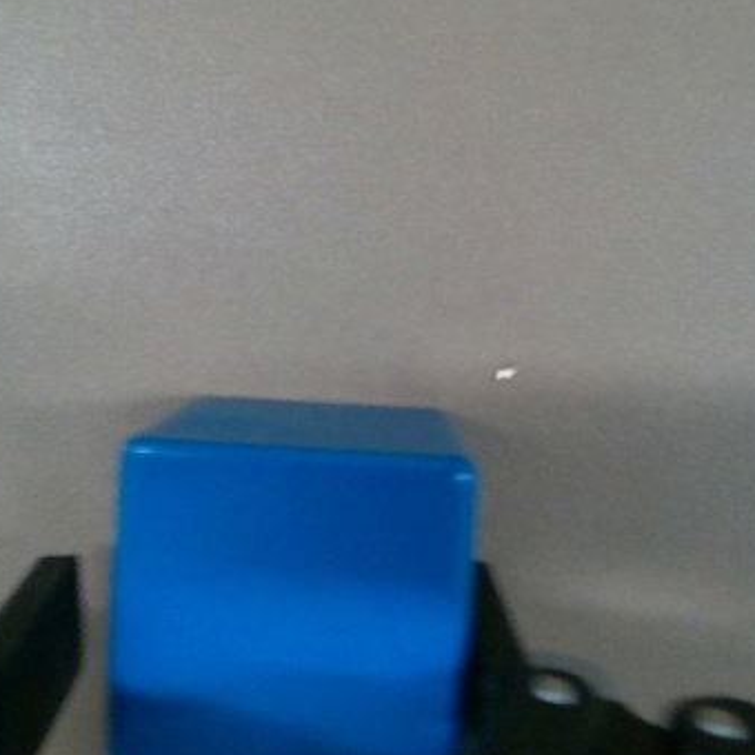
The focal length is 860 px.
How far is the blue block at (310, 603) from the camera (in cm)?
12.0
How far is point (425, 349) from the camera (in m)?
0.165
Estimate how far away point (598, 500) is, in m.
0.163
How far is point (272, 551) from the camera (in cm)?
11.8
